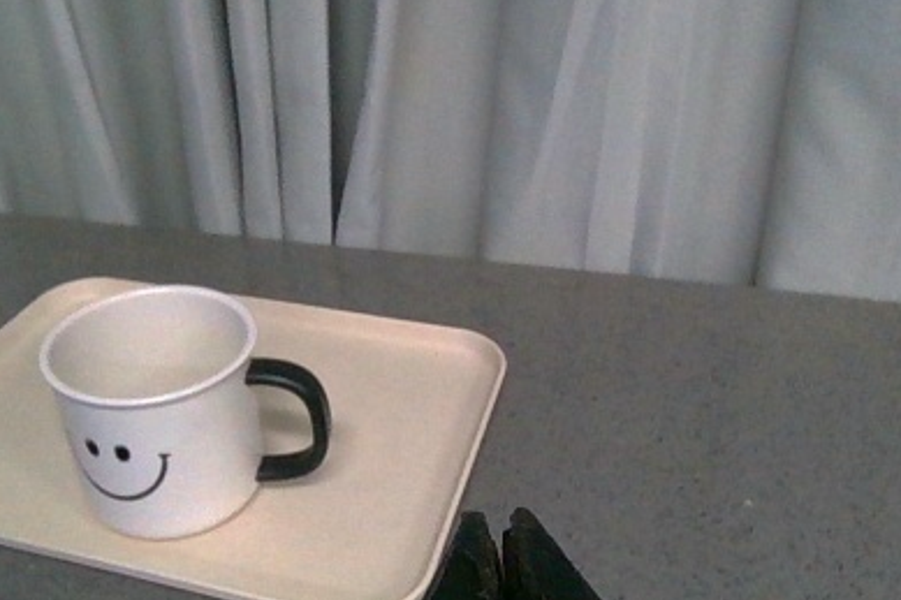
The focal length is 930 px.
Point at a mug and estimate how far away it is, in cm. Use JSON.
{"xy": [154, 367], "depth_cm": 46.1}
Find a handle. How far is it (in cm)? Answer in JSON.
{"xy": [267, 371], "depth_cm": 40.8}
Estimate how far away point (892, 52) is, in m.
0.506
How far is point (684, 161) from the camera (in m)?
0.601
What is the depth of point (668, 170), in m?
0.600
